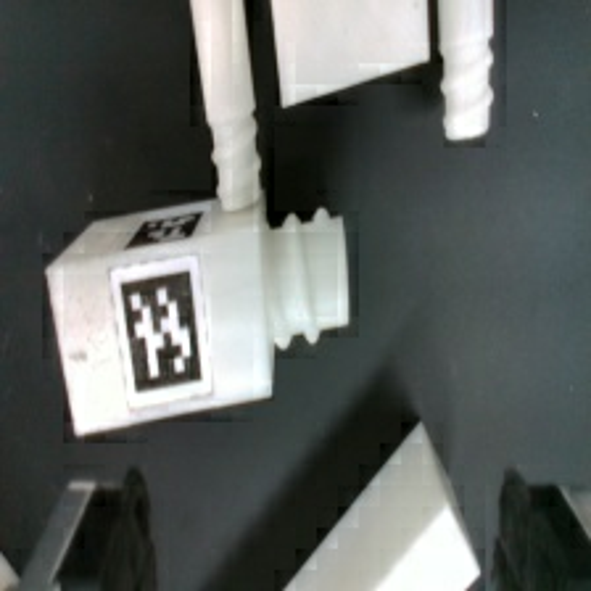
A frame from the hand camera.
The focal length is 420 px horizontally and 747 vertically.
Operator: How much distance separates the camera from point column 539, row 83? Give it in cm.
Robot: 13.9
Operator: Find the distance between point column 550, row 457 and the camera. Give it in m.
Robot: 0.166
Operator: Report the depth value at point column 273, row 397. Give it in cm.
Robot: 15.9
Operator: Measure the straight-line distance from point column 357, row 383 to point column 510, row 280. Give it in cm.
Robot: 5.9
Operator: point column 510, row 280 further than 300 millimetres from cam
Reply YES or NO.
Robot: NO.
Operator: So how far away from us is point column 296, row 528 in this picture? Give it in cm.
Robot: 17.0
